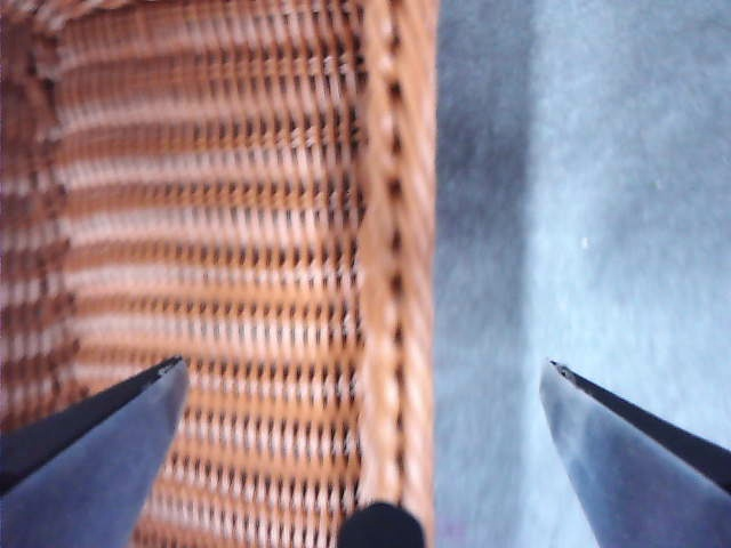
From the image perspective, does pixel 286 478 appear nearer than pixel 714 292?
Yes

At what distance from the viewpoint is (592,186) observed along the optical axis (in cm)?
15.6

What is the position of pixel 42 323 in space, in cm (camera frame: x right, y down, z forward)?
(-13.4, 2.1, 20.8)

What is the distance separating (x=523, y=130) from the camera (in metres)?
0.16

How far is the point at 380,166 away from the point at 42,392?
18.0 cm

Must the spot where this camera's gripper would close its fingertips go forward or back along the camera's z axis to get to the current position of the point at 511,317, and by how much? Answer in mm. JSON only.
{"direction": "forward", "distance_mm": 37}

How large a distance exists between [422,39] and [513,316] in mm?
94

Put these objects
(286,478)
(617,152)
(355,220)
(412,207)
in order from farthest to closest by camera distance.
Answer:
(355,220) → (617,152) → (412,207) → (286,478)

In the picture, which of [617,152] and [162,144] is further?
[162,144]

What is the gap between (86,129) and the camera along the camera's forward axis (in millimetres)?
197

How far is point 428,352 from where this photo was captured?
0.13 metres

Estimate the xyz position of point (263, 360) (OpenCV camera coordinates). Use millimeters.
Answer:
(-43, 34, 198)

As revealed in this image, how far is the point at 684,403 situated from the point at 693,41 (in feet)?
0.35

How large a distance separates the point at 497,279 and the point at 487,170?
3.5cm

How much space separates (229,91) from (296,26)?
0.105ft

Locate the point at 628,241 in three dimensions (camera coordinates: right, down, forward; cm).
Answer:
(7.7, -0.9, 15.6)

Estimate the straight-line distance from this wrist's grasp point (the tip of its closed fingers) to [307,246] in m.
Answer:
0.07

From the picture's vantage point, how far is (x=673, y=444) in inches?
2.78

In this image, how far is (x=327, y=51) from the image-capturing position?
6.54 inches

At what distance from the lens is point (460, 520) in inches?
2.65

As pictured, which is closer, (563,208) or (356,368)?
(563,208)

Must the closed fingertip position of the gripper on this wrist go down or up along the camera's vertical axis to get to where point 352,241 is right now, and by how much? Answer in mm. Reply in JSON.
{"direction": "up", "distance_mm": 37}

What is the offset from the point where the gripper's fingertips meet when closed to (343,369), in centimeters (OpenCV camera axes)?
(-1.1, 1.0, 5.5)

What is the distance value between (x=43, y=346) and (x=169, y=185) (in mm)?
87

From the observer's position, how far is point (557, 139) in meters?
0.16

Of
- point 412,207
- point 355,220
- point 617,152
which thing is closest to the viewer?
point 412,207

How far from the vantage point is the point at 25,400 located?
20.6 cm
